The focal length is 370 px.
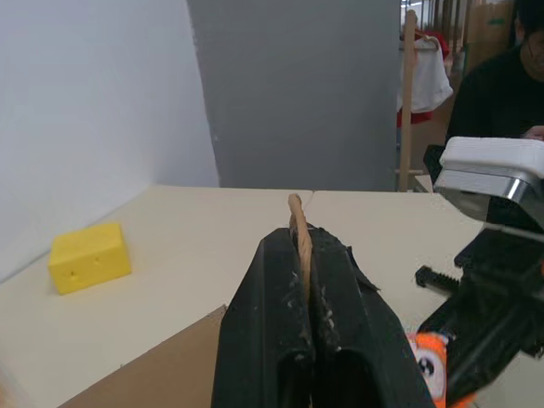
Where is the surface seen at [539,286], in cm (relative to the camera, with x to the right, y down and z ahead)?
(11.9, 3.7, 16.4)

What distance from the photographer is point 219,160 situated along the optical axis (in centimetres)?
106.4

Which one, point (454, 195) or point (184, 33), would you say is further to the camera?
point (184, 33)

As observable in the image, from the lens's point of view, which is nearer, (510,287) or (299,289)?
(299,289)

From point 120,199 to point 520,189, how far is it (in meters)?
0.745

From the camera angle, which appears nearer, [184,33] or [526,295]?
[526,295]

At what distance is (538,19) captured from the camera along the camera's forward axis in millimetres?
869

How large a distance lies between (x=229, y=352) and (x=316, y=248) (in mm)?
28

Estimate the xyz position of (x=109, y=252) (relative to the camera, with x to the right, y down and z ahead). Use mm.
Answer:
(-223, 67, 502)

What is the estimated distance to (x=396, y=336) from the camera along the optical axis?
0.061 m

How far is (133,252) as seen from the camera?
577 mm

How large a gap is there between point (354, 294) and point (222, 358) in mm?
25

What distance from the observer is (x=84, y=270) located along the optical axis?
0.496m

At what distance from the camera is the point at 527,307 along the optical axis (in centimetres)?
16.7

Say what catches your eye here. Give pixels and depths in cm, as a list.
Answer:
- person [509,79]: 92.4 cm

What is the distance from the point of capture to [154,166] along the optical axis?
846 millimetres

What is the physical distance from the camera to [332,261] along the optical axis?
0.072 meters

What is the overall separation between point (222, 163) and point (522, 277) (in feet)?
3.119
